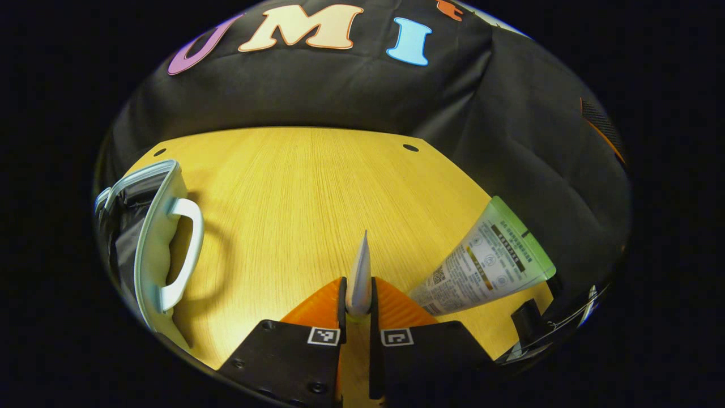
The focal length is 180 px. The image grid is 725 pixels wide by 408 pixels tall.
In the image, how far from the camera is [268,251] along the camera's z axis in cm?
18.3

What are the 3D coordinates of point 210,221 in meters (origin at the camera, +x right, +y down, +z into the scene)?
(-0.211, 0.023, 0.186)

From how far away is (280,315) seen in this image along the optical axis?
131mm

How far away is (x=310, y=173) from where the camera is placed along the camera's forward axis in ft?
1.051

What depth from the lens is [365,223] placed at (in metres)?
0.252

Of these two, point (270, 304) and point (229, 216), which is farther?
point (229, 216)

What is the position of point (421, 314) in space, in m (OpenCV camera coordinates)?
(0.034, 0.070, 0.084)

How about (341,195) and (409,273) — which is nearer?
(409,273)

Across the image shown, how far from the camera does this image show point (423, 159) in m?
0.491

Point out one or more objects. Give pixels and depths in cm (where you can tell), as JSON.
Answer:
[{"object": "light wooden table", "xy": [294, 186], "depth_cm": 28.2}, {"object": "pale blue-grey hard-shell suitcase", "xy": [148, 249]}]

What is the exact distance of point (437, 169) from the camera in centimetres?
46.1

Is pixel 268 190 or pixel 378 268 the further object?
pixel 268 190

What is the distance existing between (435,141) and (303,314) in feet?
2.309

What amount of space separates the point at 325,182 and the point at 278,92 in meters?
0.381

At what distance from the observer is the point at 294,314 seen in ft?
0.264

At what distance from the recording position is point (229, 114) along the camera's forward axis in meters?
0.368

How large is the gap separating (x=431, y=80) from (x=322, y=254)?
68.6cm

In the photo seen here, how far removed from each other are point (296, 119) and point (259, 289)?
549mm
